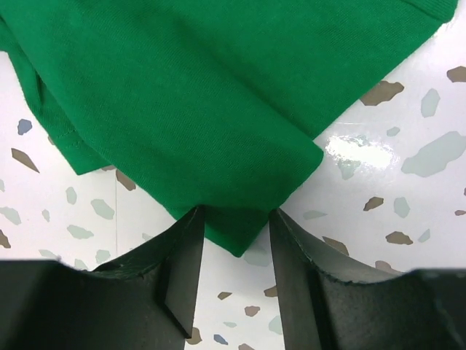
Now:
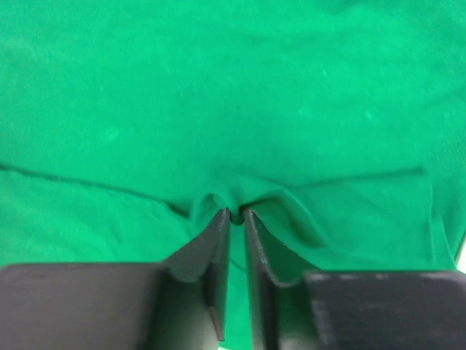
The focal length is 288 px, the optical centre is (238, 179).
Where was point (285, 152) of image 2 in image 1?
out of view
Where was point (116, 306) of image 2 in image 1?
on the gripper
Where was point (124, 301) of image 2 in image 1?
on the gripper
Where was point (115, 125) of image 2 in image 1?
out of view
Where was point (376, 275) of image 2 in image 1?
on the gripper
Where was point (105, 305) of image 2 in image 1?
on the gripper
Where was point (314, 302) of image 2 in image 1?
on the gripper
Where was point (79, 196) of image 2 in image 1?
out of view
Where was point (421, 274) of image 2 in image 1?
on the gripper
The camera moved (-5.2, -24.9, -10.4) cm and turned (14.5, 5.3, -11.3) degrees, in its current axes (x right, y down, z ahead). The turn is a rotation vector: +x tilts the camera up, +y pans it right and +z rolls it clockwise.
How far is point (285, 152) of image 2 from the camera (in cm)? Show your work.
Match in image 1: out of view, so can't triangulate
Depth ≈ 20.5 cm
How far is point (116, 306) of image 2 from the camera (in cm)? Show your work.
Match in image 1: it moves with the camera, so can't triangulate
Depth ≈ 3.6 cm
